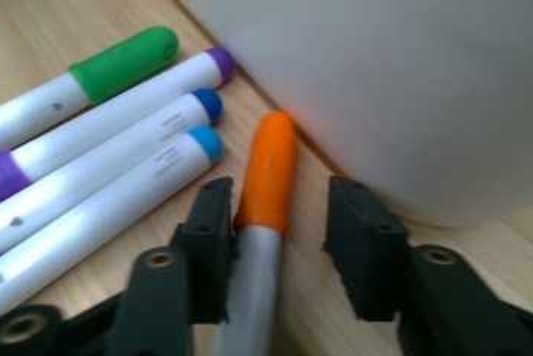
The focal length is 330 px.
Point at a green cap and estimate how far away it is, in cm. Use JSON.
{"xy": [111, 71], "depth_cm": 13.0}
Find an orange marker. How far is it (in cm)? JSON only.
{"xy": [261, 221], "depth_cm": 9.4}
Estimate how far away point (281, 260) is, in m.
0.11
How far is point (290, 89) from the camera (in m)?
0.11
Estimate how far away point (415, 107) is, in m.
0.07
